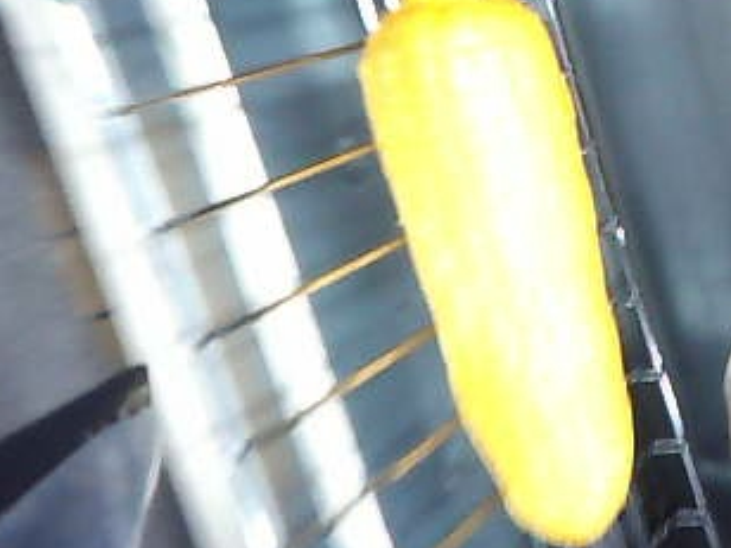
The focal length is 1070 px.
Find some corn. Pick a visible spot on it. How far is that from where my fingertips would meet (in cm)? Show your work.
Where the fingertips would meet: pixel (452, 395), depth ≈ 13.4 cm
Corn: pixel (468, 98), depth ≈ 21.8 cm
Forward = object depth - fingertip depth = 21.8 - 13.4 = 8.4 cm
Right of the fingertips ≈ 0.3 cm
Down from the fingertips ≈ -4.4 cm
Total distance = √(forward² + right² + down²) = √(8.4² + 0.3² + (-4.4)²) = 9.5 cm
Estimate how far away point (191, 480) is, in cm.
26.9
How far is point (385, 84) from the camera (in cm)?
22.5
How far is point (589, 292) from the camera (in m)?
0.229
